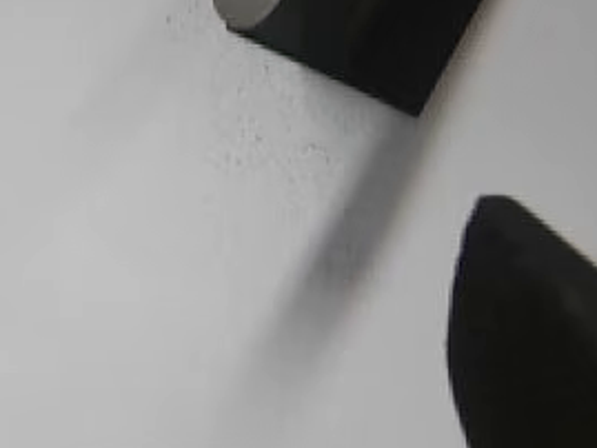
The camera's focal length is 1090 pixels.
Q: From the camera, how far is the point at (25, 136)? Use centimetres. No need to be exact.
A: Roughly 37cm from the viewpoint.
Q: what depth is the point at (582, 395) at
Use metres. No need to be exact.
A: Its depth is about 0.09m.
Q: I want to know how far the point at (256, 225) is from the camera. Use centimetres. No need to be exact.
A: Roughly 36cm.
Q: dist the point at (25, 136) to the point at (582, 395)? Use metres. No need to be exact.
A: I'd say 0.30m.
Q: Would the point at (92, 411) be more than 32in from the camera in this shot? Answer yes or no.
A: No
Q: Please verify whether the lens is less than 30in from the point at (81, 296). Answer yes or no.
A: Yes
